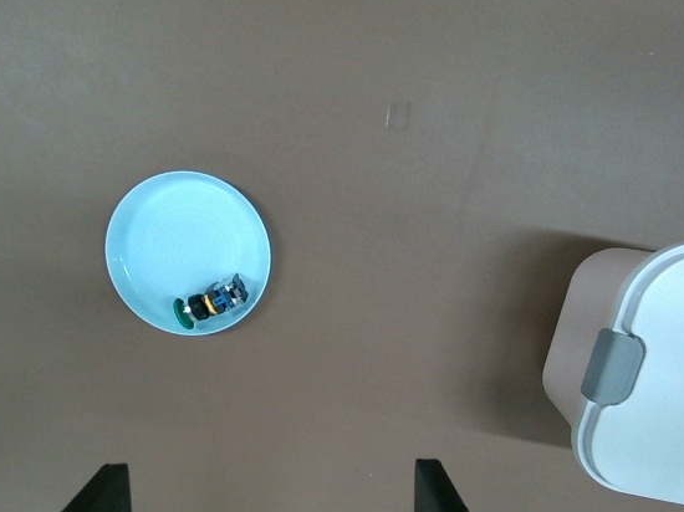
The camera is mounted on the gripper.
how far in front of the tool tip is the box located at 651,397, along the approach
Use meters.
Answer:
Around 0.242 meters to go.
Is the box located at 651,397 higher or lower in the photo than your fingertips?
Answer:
The box located at 651,397 is higher in the photo.
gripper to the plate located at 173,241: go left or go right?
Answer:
That's left.
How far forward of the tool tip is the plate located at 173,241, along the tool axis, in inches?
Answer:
15.4 inches ahead.
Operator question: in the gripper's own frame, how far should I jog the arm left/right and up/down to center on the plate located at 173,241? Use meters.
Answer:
Go 0.141 meters left and 0.082 meters up.
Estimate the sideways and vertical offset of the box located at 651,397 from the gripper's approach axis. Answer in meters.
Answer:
The gripper should go 0.306 meters right and 0.052 meters down.
